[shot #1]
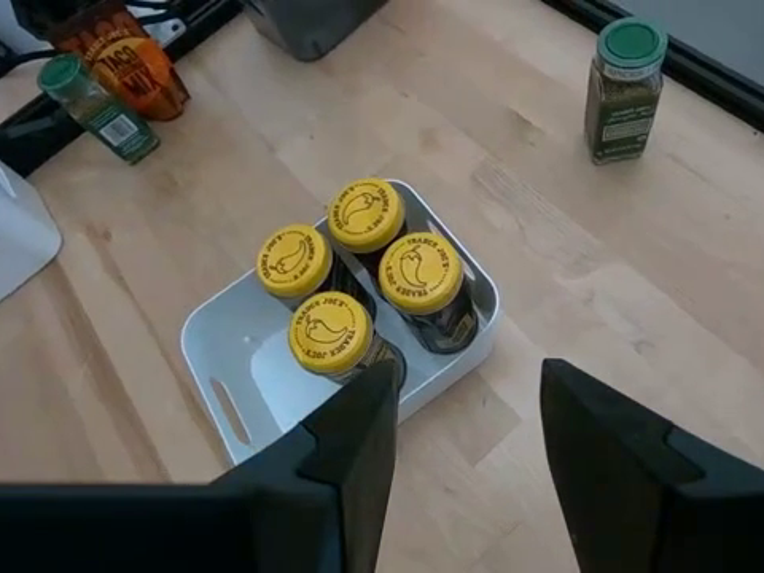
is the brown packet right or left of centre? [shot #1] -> left
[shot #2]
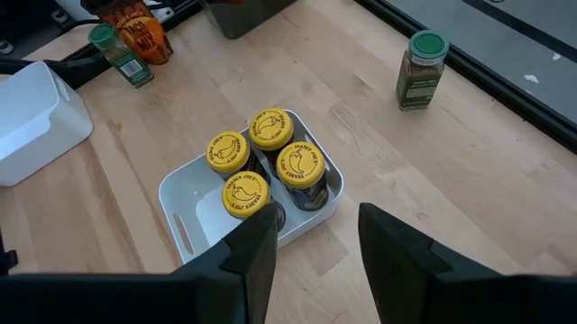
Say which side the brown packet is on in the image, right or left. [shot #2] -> left
